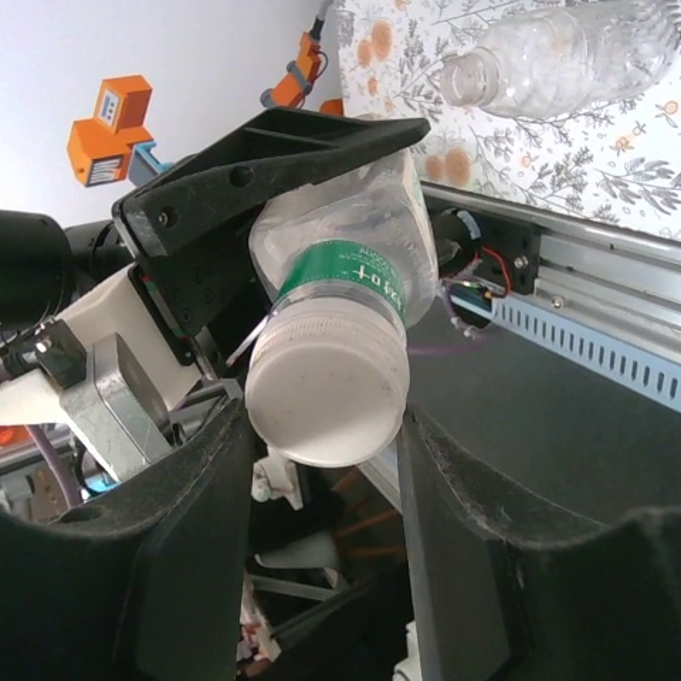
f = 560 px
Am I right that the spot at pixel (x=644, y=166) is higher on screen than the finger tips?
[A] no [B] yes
[B] yes
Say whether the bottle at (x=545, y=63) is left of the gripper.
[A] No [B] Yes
[A] No
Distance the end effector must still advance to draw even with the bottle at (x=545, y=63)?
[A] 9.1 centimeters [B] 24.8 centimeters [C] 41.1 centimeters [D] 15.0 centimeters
[B] 24.8 centimeters
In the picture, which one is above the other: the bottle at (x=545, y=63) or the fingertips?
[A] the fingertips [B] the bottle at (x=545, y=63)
[B] the bottle at (x=545, y=63)
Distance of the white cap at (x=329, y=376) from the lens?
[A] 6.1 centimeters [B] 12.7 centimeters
[B] 12.7 centimeters
